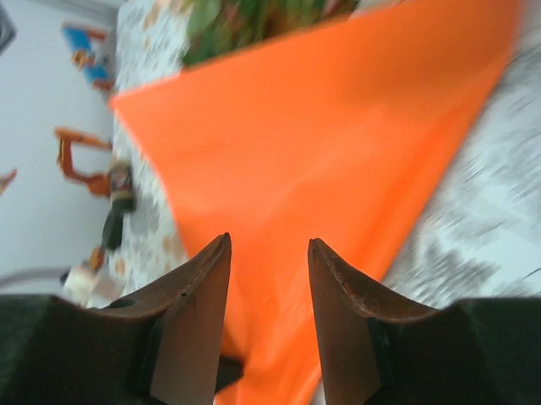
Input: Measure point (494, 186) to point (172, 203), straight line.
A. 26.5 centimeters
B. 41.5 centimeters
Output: A
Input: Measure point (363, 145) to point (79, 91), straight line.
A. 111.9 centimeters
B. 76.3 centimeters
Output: B
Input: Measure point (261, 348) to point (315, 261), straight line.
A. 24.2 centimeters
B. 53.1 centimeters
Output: A
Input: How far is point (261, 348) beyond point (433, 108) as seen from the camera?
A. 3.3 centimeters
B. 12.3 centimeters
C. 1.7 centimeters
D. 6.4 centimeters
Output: B
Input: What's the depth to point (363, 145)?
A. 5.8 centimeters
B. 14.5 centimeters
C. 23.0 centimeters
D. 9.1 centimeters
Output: C
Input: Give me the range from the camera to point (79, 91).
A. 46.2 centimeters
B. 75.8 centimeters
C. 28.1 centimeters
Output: B
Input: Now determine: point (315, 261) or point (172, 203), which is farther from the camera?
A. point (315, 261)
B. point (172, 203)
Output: B
